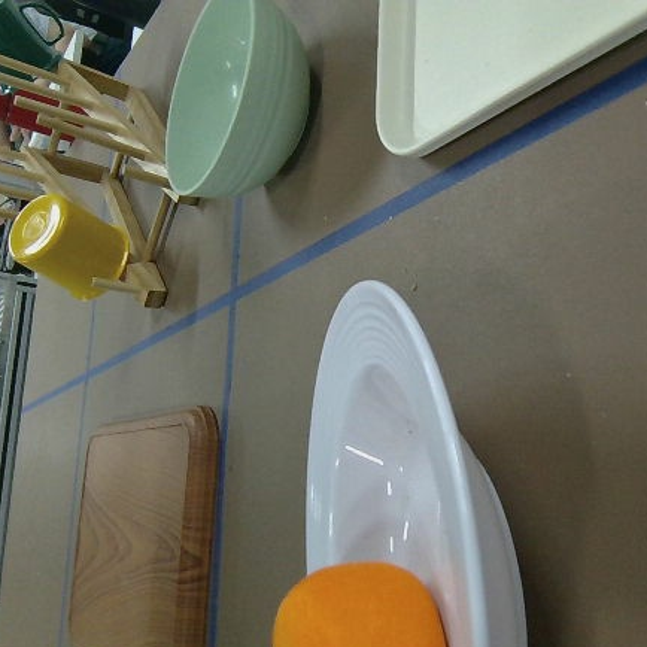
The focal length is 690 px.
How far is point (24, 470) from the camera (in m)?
1.006
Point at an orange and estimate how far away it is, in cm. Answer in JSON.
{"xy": [360, 643], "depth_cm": 20.5}
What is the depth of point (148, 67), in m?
0.767
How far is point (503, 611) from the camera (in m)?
0.186
